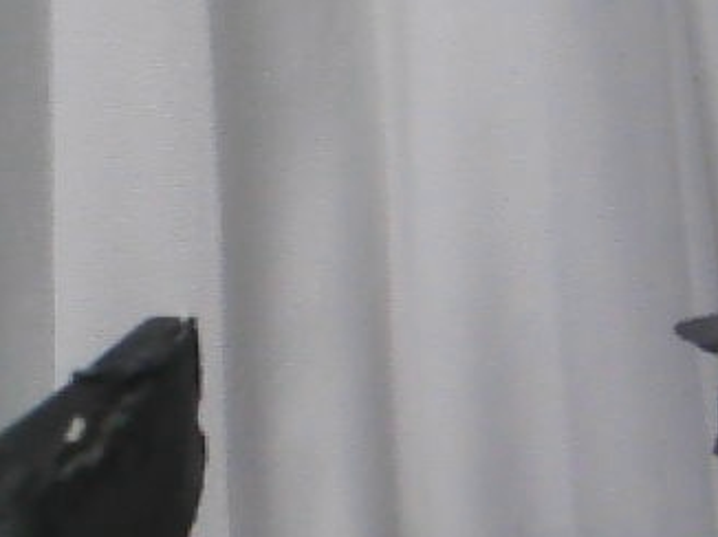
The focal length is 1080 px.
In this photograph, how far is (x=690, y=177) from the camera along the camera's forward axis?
0.604m

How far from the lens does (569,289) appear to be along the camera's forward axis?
60.5 centimetres

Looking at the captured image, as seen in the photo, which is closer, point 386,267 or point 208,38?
point 208,38

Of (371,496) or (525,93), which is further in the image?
(371,496)

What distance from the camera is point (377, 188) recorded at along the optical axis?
61.2cm

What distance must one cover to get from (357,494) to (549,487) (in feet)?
0.358

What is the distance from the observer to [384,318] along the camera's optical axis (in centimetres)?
62.6

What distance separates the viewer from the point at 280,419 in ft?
2.060

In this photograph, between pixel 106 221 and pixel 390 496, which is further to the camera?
pixel 390 496

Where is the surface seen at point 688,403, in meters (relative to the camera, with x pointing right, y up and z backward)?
(0.186, -0.077, -0.617)

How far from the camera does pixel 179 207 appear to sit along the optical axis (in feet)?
1.931

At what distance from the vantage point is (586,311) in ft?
1.989

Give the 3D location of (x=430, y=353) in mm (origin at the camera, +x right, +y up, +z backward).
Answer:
(40, -47, -616)

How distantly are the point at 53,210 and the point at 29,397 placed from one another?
4.09 inches

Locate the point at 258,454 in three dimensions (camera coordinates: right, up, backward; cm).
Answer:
(-5.4, -10.1, -62.8)

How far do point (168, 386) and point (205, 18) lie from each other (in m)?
0.488

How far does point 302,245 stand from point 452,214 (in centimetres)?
8.5

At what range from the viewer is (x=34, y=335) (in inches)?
24.34

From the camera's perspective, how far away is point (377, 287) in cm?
62.2

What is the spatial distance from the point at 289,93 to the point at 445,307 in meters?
0.147

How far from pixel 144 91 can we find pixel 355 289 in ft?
0.520
